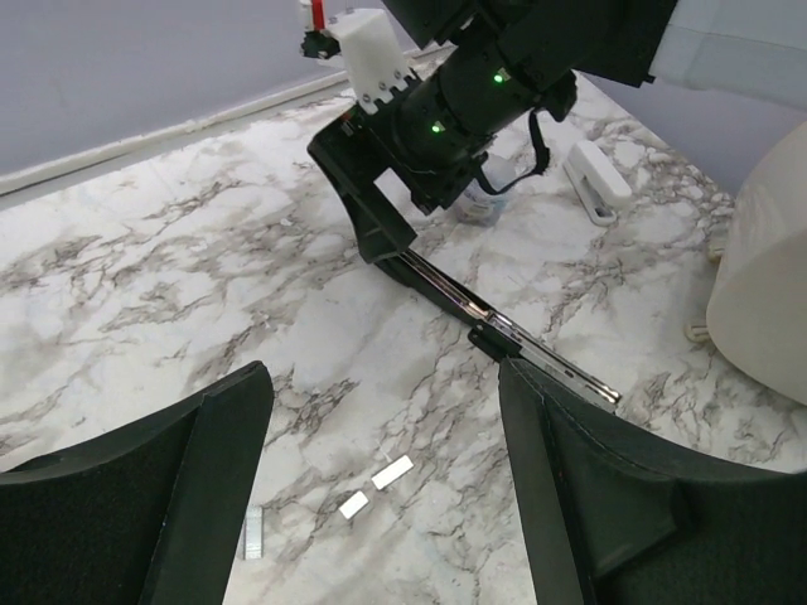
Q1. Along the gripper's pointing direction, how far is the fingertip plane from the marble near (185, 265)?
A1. 24.4 centimetres.

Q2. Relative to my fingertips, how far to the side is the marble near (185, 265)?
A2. Left: 19.7 centimetres.

